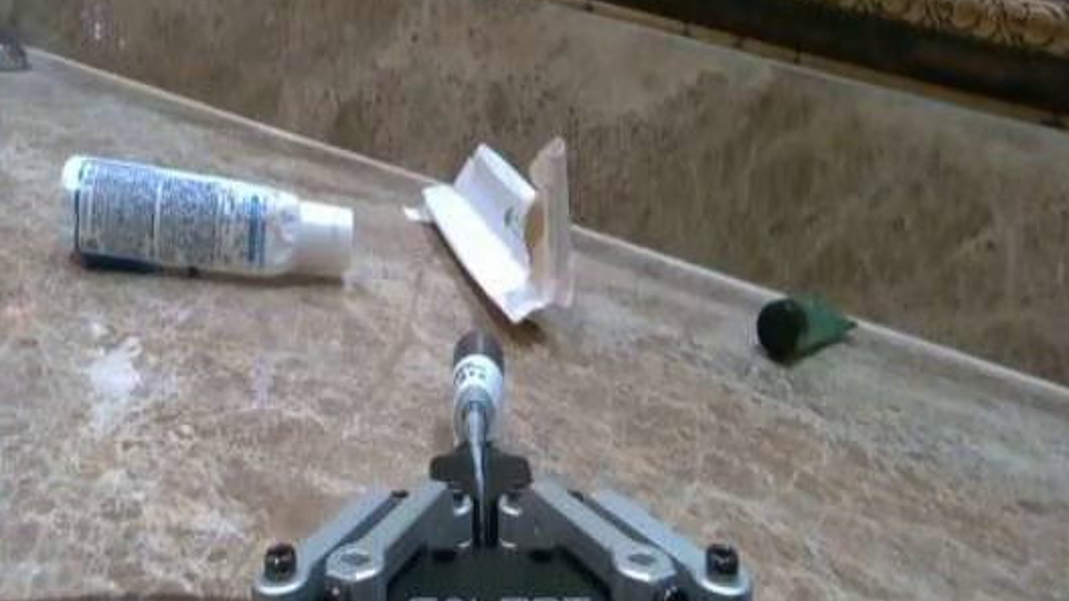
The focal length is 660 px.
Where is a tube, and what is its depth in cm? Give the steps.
Location: (195, 217)
Edges: (64, 207), (354, 237)
Size in the image = sqrt((354 - 64)**2 + (237 - 207)**2) = 292 px
Real size ~ 13.8 cm
Distance = focal length * real size / size in the image = 660 * 13.8 / 292 = 31.2 cm
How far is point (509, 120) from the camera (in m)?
0.520
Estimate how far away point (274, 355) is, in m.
0.292
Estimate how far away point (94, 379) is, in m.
0.254
